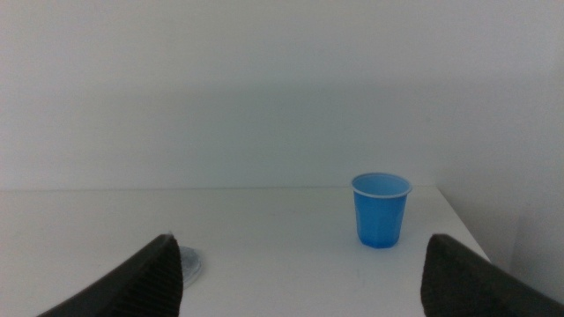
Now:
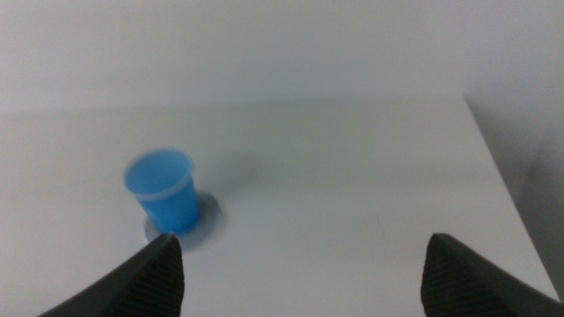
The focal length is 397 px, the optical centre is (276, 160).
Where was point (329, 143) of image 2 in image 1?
[311, 213]
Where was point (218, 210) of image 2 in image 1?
[198, 263]
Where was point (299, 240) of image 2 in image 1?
[278, 288]
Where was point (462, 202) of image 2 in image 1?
hidden
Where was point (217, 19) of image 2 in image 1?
[214, 102]
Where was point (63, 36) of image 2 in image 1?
[77, 112]
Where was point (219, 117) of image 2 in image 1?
[209, 193]
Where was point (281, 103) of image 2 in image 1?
[268, 182]
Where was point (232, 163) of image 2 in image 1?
[217, 227]
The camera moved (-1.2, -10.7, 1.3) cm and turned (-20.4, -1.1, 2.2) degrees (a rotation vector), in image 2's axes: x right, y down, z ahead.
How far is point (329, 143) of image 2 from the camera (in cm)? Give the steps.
Same point in image 1: (311, 213)
Lens distortion: small
Corrected for the turn = (311, 213) rotated by (20.4, 1.1, -2.2) degrees = (319, 68)
Disparity in y = 68 − 143 = -75 px
Pixels from centre = 68 − 160 = -92 px
Depth = (focal length × move down − pixels from centre × move ahead) / disparity = (397 × (-10.7) − (-92) × 1.3) / (-75) = (-4247.9 − (-119.6)) / (-75) = -4128.3 / (-75) = 55.0 cm
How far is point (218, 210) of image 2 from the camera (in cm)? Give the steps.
Same point in image 1: (198, 263)
Lens distortion: small
Corrected for the turn = (198, 263) rotated by (20.4, 1.1, -2.2) degrees = (209, 122)
Disparity in y = 122 − 210 = -88 px
Pixels from centre = 122 − 160 = -38 px
Depth = (focal length × move down − pixels from centre × move ahead) / disparity = (397 × (-10.7) − (-38) × 1.3) / (-88) = (-4247.9 − (-49.4)) / (-88) = -4198.5 / (-88) = 47.7 cm
